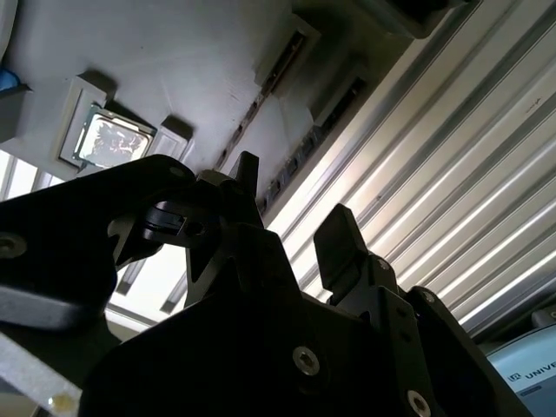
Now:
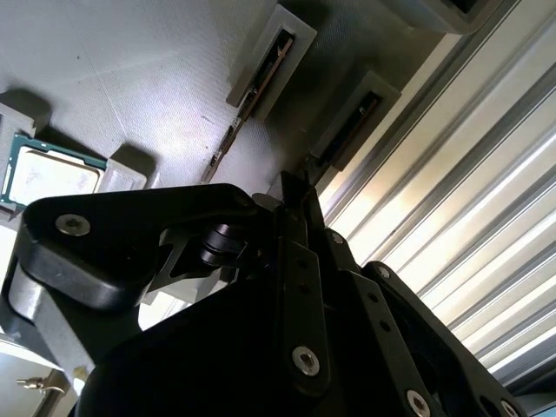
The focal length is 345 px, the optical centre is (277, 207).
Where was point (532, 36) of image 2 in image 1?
[479, 41]
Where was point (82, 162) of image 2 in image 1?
[136, 129]
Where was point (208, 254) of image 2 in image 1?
moved
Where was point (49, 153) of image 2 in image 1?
[113, 120]
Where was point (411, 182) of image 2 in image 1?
[391, 152]
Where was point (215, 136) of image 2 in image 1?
[241, 111]
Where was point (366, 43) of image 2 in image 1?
[357, 43]
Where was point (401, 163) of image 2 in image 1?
[384, 137]
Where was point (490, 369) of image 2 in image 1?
[459, 320]
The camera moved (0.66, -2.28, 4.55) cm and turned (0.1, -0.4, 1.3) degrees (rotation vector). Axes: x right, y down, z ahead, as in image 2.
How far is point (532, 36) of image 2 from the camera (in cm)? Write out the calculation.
In image 1: (479, 41)
Lens distortion: small
Corrected for the turn = (479, 41) rotated by (-0.1, 0.4, -1.3) degrees = (478, 36)
Disparity in x = 478 - 532 = -54 px
Pixels from centre = 478 - 277 = 201 px
Depth = (focal length * move right - pixels from centre * move ahead) / disparity = (345 * 0.66 - 201 * 4.55) / (-54) = (227.7 - 914.55) / (-54) = -686.85 / (-54) = 12.7 cm
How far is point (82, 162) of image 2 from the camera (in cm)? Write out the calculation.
In image 1: (136, 129)
Lens distortion: small
Corrected for the turn = (136, 129) rotated by (-0.1, 0.4, -1.3) degrees = (137, 133)
Disparity in x = 137 - 82 = 55 px
Pixels from centre = 137 - 277 = -140 px
Depth = (focal length * move right - pixels from centre * move ahead) / disparity = (345 * 0.66 - (-140) * 4.55) / 55 = (227.7 - (-637)) / 55 = 864.7 / 55 = 15.7 cm
